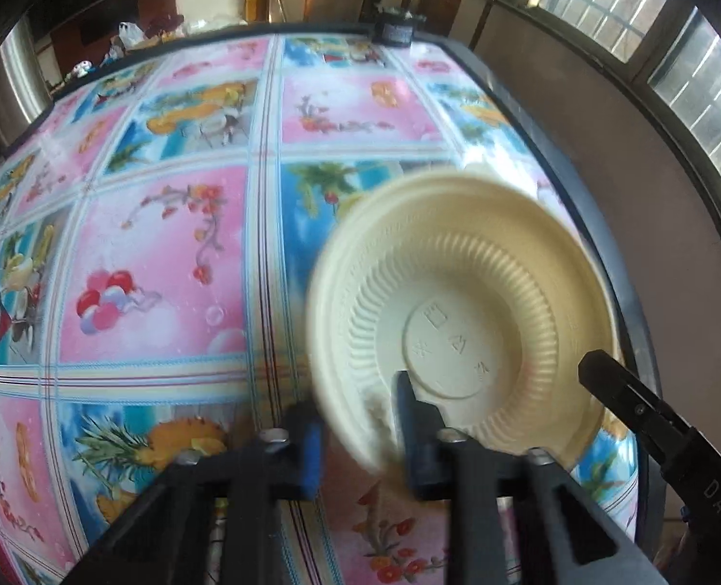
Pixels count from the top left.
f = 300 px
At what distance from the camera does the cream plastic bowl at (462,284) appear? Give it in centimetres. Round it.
~15 centimetres.
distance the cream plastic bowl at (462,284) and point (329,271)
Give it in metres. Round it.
~0.07 metres.
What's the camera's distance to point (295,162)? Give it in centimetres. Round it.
~18 centimetres.
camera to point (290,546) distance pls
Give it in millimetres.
~95 millimetres.
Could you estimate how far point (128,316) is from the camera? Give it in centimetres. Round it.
~12 centimetres.
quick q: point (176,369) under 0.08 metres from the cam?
Nope.
